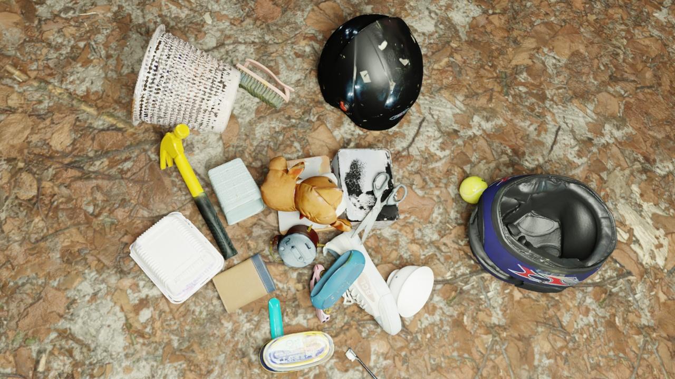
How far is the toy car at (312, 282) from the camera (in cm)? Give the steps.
Endpoints: (315, 264), (322, 322)
Real size ≈ 12.4 cm
Size in the image = √((322 - 315)² + (322 - 264)²) = 58 px
Focal length ≈ 480 px
Distance = focal length × real size / size in the image = 480 × 12.4 / 58 = 102.6 cm
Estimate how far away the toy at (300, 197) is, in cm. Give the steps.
Endpoints: (261, 195), (351, 224)
Real size ≈ 19.1 cm
Size in the image = √((351 - 261)² + (224 - 195)²) = 95 px
Distance = focal length × real size / size in the image = 480 × 19.1 / 95 = 96.5 cm
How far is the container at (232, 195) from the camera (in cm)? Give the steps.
Endpoints: (225, 162), (248, 217)
Real size ≈ 13.0 cm
Size in the image = √((248 - 225)² + (217 - 162)²) = 60 px
Distance = focal length × real size / size in the image = 480 × 13.0 / 60 = 104.0 cm
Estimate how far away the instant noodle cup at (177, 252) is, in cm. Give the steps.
Endpoints: (151, 226), (202, 286)
Real size ≈ 16.3 cm
Size in the image = √((202 - 151)² + (286 - 226)²) = 79 px
Distance = focal length × real size / size in the image = 480 × 16.3 / 79 = 99.0 cm
